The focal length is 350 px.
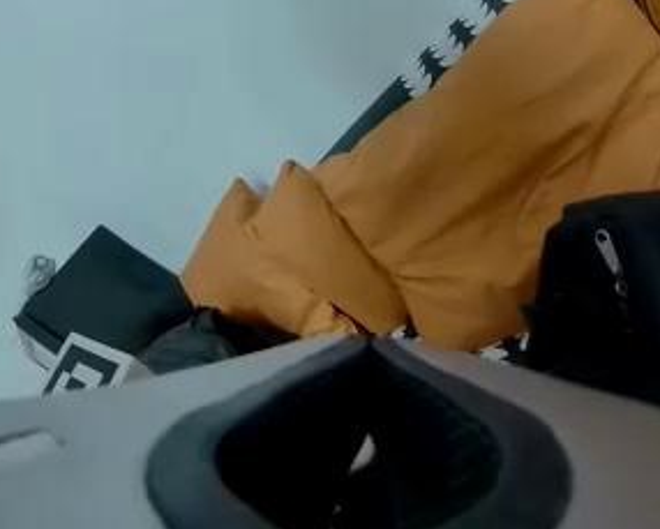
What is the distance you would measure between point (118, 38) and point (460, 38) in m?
0.71

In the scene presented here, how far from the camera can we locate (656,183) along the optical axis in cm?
28.3

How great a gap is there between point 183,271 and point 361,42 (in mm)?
819

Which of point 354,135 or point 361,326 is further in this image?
point 361,326

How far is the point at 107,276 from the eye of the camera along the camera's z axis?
43.43 inches

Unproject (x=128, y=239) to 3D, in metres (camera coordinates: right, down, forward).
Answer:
(-0.699, -0.060, 1.142)

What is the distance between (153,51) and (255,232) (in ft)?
1.47

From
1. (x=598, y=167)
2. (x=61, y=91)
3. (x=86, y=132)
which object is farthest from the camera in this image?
(x=86, y=132)

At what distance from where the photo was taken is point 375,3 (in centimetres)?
45.9

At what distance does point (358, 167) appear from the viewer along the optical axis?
526 mm

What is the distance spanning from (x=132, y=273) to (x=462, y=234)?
44.31 inches

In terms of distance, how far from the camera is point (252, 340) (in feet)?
2.35

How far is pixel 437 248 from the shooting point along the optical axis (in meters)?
0.48

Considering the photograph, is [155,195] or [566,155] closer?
[566,155]

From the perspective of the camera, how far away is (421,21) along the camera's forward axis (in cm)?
46.6

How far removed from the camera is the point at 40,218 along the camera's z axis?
121.8cm

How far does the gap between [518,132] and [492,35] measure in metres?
0.14

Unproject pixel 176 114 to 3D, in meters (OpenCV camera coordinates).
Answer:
(-0.362, -0.326, 0.717)

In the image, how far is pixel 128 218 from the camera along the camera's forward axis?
1.06 m

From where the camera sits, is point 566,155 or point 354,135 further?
point 354,135

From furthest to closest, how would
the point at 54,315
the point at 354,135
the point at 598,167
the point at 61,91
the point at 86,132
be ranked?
the point at 54,315 > the point at 86,132 > the point at 61,91 > the point at 354,135 > the point at 598,167

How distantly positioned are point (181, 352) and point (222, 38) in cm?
60.3

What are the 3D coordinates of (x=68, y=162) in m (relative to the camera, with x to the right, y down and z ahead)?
(-0.828, -0.267, 0.932)
